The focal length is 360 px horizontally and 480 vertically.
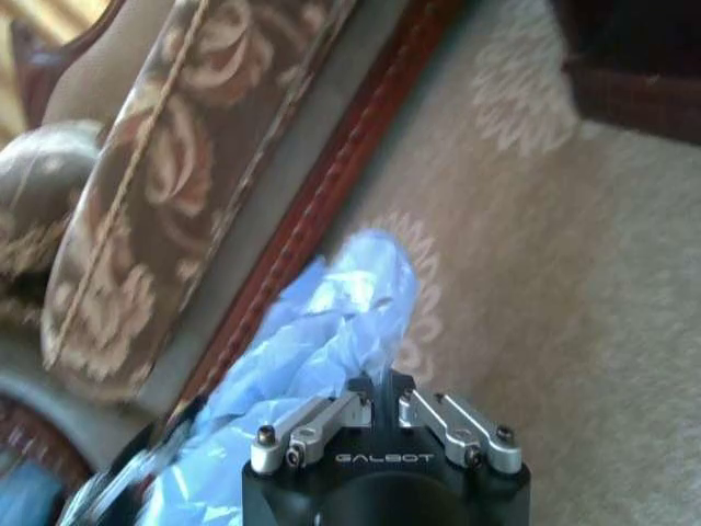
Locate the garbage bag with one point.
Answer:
[318, 329]

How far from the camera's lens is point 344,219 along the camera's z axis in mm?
889

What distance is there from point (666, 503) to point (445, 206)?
427mm

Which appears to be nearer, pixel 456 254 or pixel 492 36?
pixel 456 254

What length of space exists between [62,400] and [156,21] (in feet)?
3.309

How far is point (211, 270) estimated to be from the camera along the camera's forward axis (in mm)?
736

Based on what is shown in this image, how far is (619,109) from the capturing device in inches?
16.93

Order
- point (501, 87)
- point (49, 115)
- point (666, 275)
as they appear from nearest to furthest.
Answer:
point (666, 275) → point (501, 87) → point (49, 115)

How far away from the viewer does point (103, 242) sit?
60.1cm

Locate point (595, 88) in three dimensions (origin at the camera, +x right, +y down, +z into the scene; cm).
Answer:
(30.2, -17.0, 44.1)

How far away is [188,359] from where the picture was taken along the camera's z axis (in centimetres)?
78.4

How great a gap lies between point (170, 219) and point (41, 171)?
359 mm

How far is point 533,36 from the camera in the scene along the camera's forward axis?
641mm

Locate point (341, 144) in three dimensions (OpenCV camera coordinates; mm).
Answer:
(-26, -196, 741)

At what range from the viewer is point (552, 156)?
20.16 inches

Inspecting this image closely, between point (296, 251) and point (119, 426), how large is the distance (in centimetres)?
48.0

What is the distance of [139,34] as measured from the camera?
124.3 cm

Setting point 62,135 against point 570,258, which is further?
point 62,135
